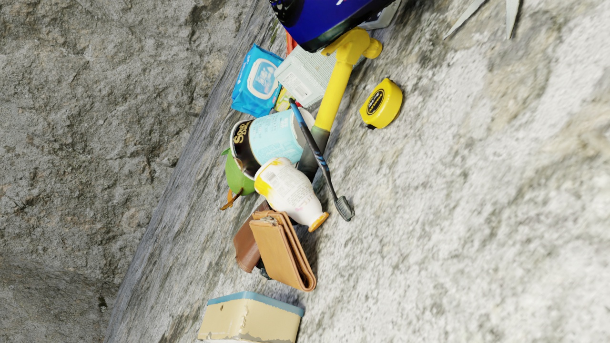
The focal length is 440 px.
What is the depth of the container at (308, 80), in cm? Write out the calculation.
Edges: (335, 51), (294, 98)
Real size ≈ 9.7 cm
Size in the image = √((335 − 294)² + (98 − 51)²) = 62 px
Depth = focal length × real size / size in the image = 440 × 9.7 / 62 = 68.8 cm
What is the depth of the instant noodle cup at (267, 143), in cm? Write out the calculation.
Edges: (229, 141), (314, 121)
Real size ≈ 14.5 cm
Size in the image = √((314 − 229)² + (141 − 121)²) = 87 px
Depth = focal length × real size / size in the image = 440 × 14.5 / 87 = 73.3 cm
